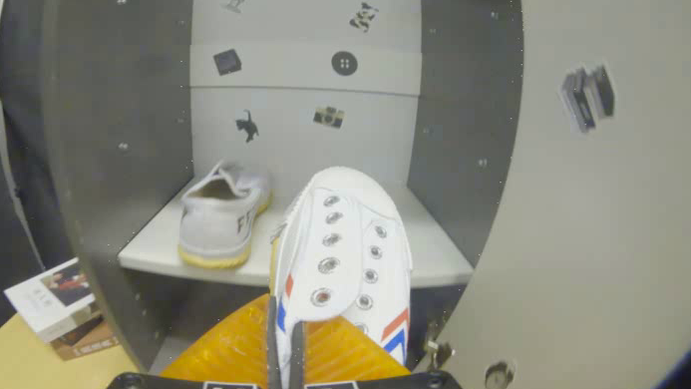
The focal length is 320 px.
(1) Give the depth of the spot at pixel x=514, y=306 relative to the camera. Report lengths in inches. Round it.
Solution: 8in
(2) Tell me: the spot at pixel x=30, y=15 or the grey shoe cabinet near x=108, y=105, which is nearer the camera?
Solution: The grey shoe cabinet near x=108, y=105
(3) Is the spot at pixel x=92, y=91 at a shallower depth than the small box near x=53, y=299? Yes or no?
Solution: Yes
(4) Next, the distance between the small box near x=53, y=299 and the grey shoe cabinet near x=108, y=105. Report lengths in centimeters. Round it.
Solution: 45cm
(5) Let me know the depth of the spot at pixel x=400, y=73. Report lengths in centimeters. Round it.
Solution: 45cm
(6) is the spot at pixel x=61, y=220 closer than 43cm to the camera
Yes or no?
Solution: No
